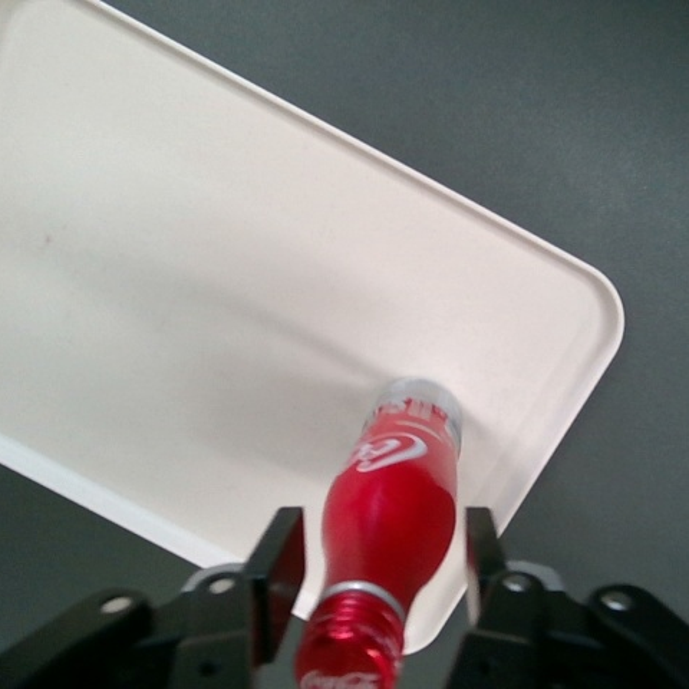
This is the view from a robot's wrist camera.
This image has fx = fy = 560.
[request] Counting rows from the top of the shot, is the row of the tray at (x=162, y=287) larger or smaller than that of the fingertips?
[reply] smaller
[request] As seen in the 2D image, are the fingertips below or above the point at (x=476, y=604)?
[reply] above
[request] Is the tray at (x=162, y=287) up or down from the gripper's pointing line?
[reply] up
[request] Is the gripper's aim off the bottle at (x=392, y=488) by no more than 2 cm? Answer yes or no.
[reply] yes
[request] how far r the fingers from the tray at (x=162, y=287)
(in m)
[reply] 0.207 m
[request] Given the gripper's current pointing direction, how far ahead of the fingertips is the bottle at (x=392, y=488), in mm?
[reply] 15 mm
